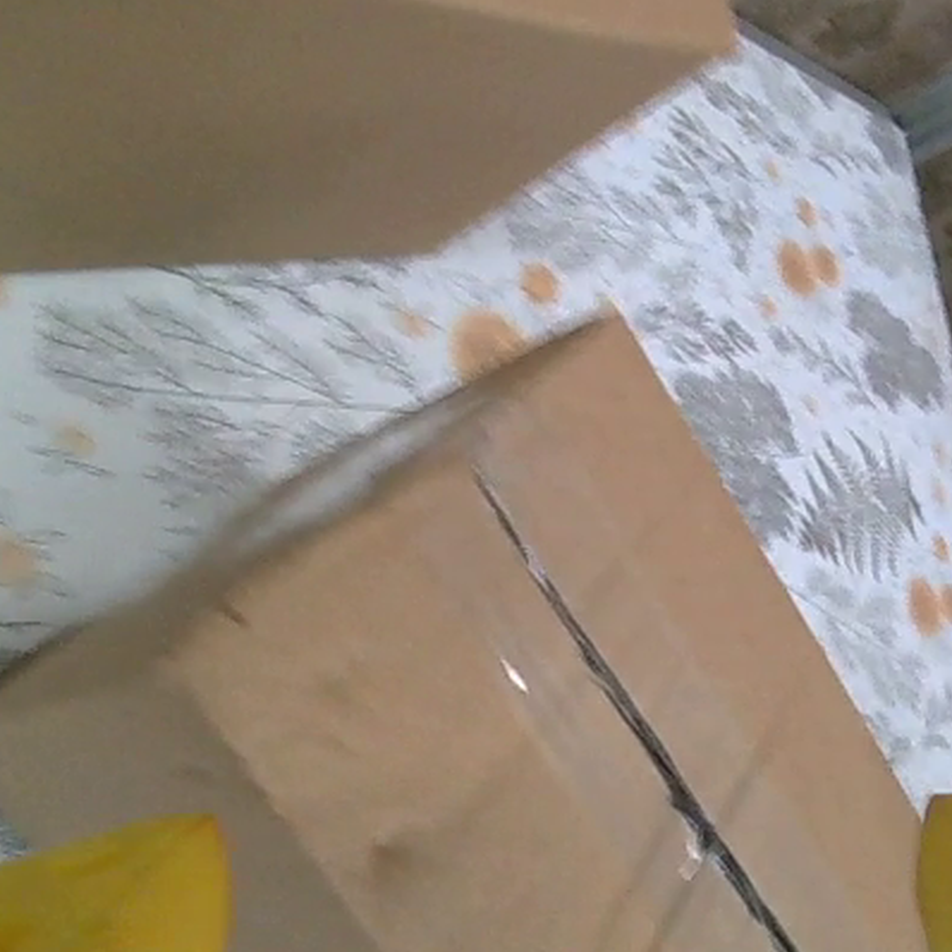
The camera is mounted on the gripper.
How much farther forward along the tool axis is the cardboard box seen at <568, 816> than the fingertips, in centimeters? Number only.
6.2

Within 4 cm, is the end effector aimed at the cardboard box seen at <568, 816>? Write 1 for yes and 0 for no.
0

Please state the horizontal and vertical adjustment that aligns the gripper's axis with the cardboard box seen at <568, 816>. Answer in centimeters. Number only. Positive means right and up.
0.2, -5.6

